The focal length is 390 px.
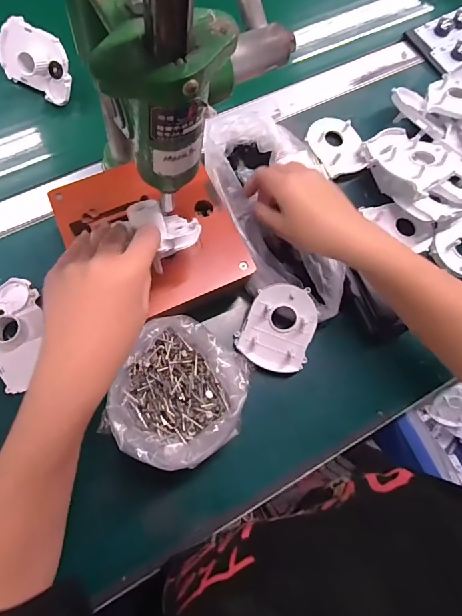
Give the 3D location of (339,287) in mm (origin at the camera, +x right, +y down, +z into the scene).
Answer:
(108, -24, 415)

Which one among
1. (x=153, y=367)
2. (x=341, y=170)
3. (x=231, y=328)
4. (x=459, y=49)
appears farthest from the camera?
(x=459, y=49)

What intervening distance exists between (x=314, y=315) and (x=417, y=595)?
21.5 centimetres

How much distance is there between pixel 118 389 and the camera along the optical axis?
317 millimetres

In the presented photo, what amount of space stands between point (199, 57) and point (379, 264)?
24.1 centimetres

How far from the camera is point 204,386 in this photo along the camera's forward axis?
0.328 meters

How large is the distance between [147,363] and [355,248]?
203mm

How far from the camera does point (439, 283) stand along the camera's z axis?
1.129 ft

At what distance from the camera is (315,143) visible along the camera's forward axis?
18.46 inches

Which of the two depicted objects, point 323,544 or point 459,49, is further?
point 459,49

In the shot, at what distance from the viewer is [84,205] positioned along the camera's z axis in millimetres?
352

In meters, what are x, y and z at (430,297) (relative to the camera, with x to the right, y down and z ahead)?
(0.163, -0.011, 0.347)

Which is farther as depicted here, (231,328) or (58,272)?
(231,328)

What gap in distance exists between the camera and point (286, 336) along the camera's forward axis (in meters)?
0.398

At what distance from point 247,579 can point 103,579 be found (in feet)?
0.502

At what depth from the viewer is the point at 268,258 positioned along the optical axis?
1.325 ft

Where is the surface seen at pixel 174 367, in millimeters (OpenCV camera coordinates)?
(-48, 48, 336)

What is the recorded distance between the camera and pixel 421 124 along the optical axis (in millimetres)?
462

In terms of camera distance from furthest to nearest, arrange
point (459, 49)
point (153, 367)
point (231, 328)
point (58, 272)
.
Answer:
point (459, 49), point (231, 328), point (153, 367), point (58, 272)

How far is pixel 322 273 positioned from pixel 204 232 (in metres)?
0.129

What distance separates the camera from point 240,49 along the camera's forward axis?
22.1cm

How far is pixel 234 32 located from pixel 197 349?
23.4 cm

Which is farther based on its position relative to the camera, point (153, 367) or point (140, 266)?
point (153, 367)
